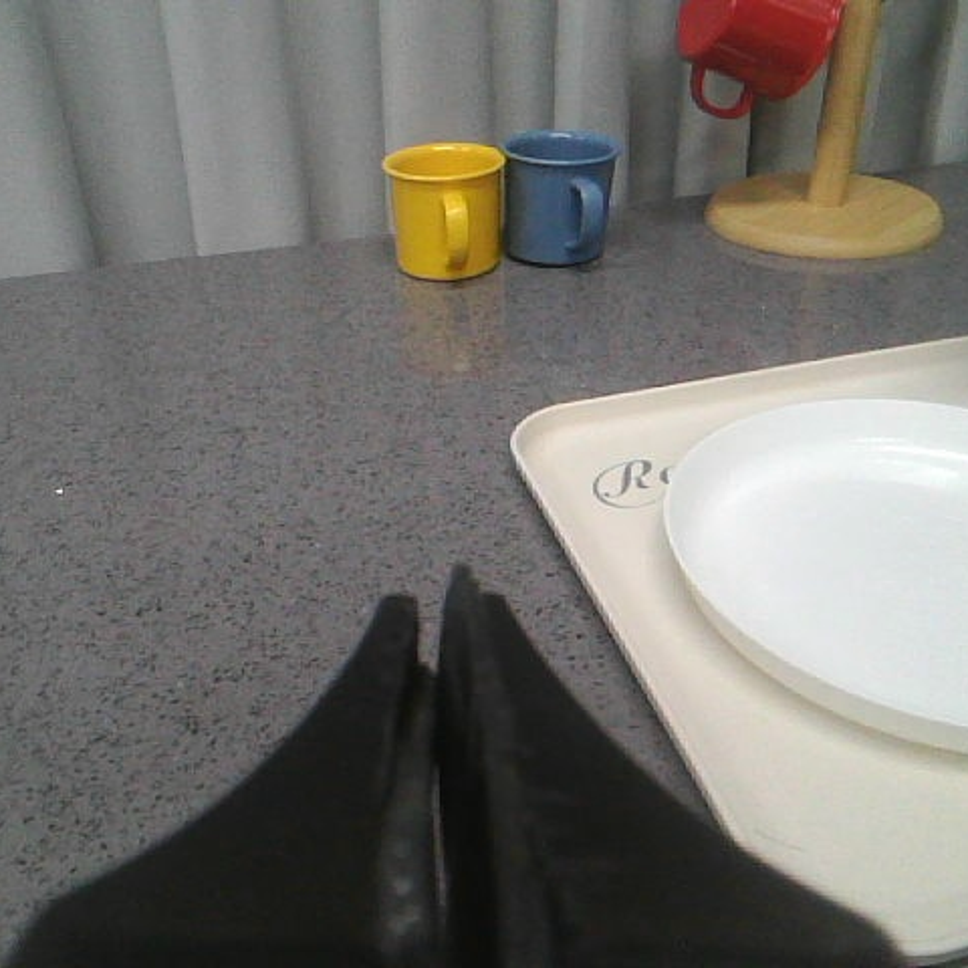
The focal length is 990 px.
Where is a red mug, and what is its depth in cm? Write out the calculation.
Position in the image: (771, 45)
Edge pixels: (686, 59), (823, 59)
Apparent size = 823 − 686 = 137 px
Physical size ≈ 7.7 cm
Depth = focal length × physical size ÷ apparent size = 990 × 7.7 ÷ 137 = 55.6 cm
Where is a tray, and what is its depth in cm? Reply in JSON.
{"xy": [958, 848], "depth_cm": 25.9}
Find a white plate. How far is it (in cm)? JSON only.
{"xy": [886, 553], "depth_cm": 36.2}
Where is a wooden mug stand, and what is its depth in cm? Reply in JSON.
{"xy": [823, 212], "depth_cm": 65.8}
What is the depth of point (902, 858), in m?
0.258
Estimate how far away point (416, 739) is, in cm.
9.5
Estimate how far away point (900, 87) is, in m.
0.748
